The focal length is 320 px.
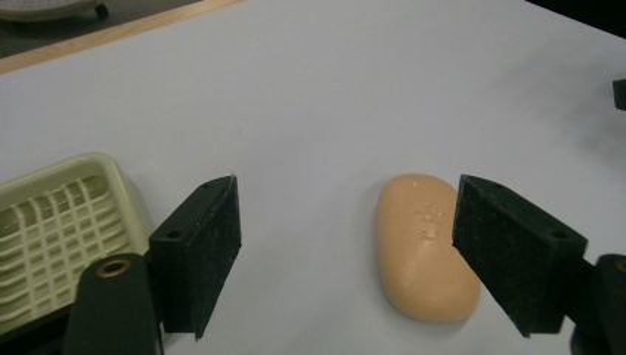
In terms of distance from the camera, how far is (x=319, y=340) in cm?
16.8

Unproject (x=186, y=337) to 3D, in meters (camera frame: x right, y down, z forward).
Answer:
(-0.067, 0.084, 0.168)

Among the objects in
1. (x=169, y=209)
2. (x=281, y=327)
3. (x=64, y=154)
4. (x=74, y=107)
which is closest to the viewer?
(x=281, y=327)

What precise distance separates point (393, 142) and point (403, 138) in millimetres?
10

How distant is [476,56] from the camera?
1.076 feet

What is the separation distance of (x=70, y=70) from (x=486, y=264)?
37.7 centimetres

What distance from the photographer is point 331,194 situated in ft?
0.73

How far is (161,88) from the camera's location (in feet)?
0.95

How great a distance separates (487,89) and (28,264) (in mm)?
364

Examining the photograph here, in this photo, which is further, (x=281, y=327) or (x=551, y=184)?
(x=551, y=184)

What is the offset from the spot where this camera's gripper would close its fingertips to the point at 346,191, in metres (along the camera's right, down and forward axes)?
(0.014, 0.002, 0.112)

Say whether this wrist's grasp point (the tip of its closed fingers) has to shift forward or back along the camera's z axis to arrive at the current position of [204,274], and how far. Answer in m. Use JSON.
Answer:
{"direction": "back", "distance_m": 0.040}

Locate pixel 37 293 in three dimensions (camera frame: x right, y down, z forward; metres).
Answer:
(-0.144, 0.061, 0.167)

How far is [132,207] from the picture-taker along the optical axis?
0.18 m

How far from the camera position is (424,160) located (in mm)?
243

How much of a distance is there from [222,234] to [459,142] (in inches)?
8.87

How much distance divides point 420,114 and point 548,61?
0.559 feet

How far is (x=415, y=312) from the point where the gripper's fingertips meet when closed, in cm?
9.1

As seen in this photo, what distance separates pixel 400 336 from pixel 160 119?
240 mm

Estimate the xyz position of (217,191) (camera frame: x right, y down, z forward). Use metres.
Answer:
(-0.026, 0.004, 0.088)

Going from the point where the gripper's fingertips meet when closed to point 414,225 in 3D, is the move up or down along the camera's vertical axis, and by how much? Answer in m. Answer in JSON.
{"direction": "down", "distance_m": 0.020}

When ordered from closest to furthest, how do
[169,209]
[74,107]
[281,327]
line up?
[281,327], [169,209], [74,107]

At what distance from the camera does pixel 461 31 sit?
0.36 meters

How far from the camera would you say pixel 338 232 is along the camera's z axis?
0.21 metres

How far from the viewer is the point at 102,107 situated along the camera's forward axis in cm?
27.4

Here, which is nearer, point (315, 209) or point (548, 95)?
point (315, 209)

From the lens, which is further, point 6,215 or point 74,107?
point 74,107
